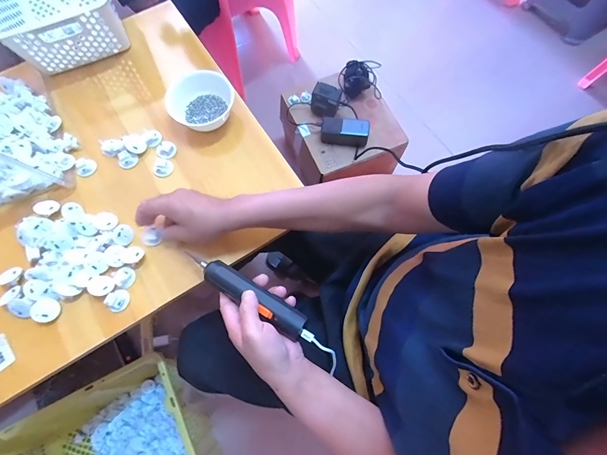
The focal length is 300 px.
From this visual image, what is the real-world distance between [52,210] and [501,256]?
62.1 cm

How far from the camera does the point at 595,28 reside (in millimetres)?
1654

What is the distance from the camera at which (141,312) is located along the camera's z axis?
0.456 m

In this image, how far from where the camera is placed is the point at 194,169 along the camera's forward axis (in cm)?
54.0

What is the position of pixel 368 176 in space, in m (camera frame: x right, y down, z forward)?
(0.088, -0.068, 0.409)

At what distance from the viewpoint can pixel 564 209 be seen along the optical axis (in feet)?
0.691

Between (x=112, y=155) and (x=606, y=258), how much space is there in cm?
64.3

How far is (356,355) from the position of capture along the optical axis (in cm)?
48.1

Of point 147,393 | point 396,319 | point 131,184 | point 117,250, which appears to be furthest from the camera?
point 147,393

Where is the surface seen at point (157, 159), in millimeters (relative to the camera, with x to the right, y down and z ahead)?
(-253, -118, 528)

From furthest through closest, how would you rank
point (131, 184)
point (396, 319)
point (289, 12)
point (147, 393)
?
point (289, 12) > point (147, 393) > point (131, 184) > point (396, 319)

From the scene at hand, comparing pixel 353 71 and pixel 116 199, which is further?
pixel 353 71

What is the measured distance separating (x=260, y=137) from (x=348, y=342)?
383 millimetres

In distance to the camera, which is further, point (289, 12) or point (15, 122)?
point (289, 12)

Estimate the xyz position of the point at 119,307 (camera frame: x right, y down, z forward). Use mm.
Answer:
(-274, 118, 451)

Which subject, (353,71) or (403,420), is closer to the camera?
(403,420)

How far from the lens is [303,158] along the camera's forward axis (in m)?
0.935

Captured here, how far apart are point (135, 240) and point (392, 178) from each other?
40.8 centimetres

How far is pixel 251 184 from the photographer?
0.527 metres

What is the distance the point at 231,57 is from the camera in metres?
0.986

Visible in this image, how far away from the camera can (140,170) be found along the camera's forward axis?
0.527 metres

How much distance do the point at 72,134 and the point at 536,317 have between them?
2.303 ft

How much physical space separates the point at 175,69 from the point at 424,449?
1.317 m
